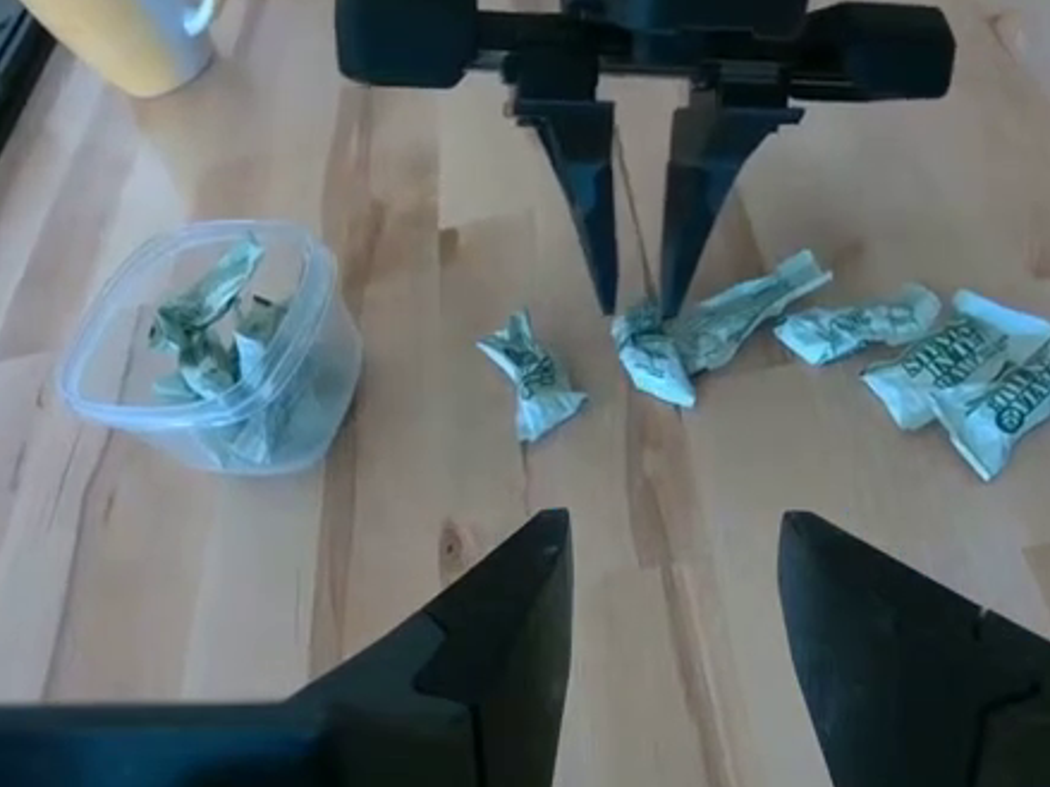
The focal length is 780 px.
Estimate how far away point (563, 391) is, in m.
0.276
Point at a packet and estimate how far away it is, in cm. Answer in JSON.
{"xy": [991, 338], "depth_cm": 25.2}
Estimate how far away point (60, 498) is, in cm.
29.9
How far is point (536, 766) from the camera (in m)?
0.080
